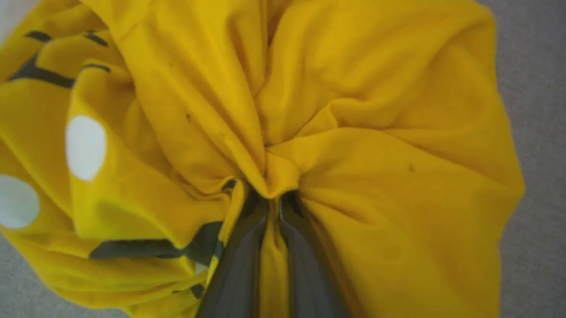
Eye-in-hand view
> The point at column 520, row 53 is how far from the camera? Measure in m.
0.130
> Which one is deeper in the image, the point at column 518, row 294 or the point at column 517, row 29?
point at column 517, row 29
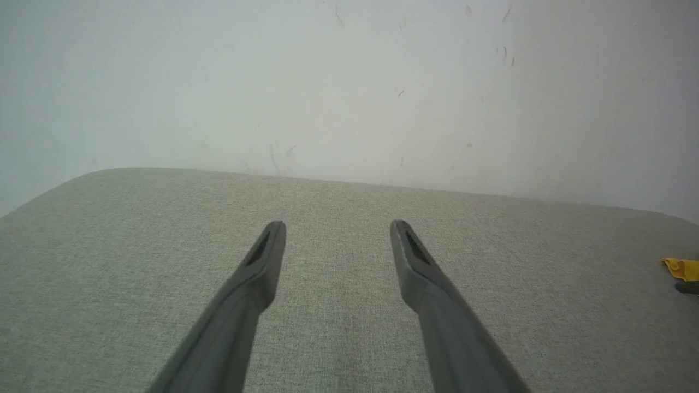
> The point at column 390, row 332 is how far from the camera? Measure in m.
0.193
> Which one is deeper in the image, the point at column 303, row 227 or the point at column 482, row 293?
point at column 303, row 227
